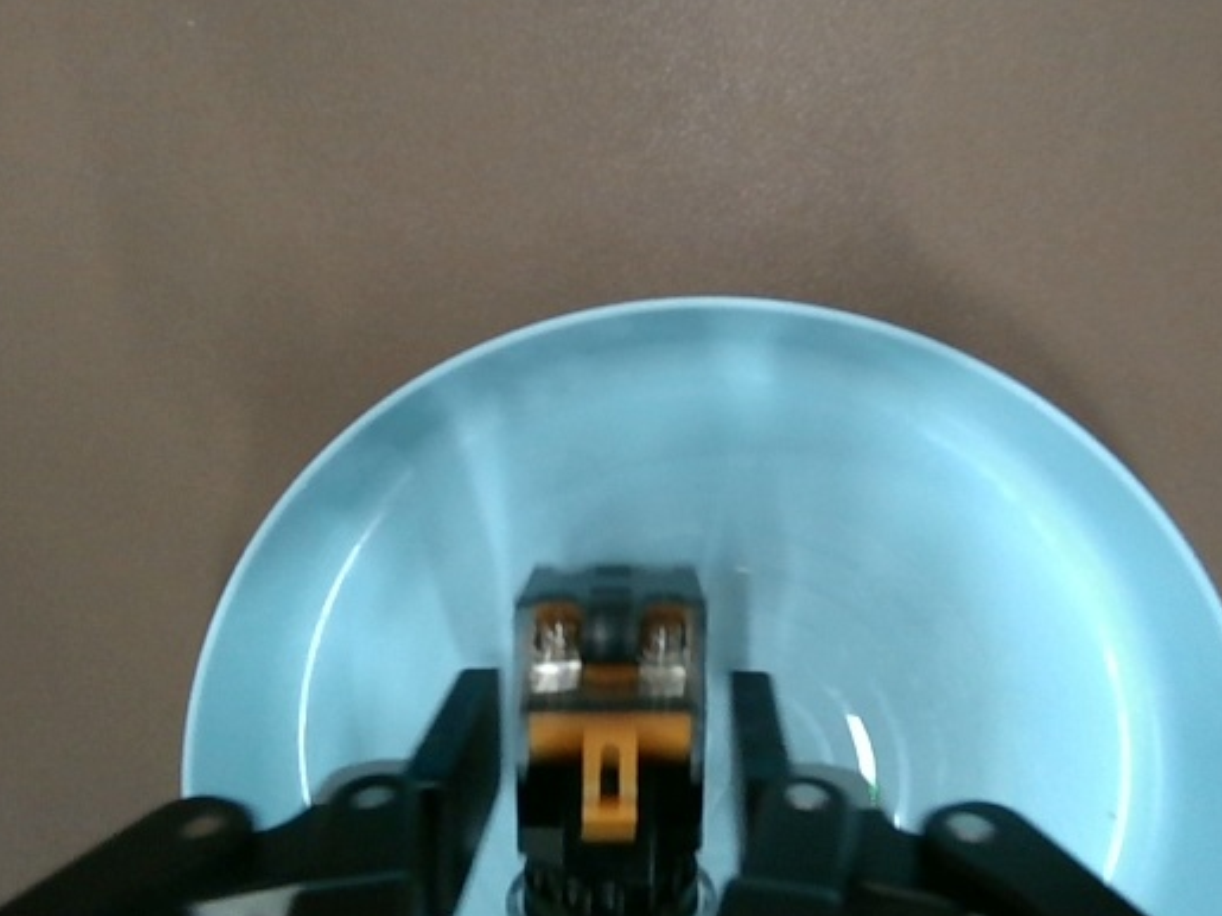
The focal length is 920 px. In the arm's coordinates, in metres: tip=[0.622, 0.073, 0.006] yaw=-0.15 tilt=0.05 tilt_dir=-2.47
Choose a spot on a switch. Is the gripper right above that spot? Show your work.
Switch: at (613, 739)
Going straight down, the gripper lands at: (611, 754)
Error right in the picture ≈ 0.005 m
Error up in the picture ≈ 0.020 m
Picture right, in the arm's axes = (cos(yaw), sin(yaw)) = (cos(-0.15), sin(-0.15)) = (0.989, -0.149)
Picture up, in the arm's axes = (-sin(yaw), cos(yaw)) = (0.149, 0.989)
Move = error right × picture right + error up × picture up = 0.005 × (0.989, -0.149) + 0.020 × (0.149, 0.989) = (0.008, 0.019) m
Target = tip + move = (0.622, 0.073) + (0.008, 0.019) = (0.630, 0.092) m
Length of the move = √(0.008² + 0.019²) = 0.021 m
Lined up (within 0.02 m)? 0.021 ≥ 0.02, so no
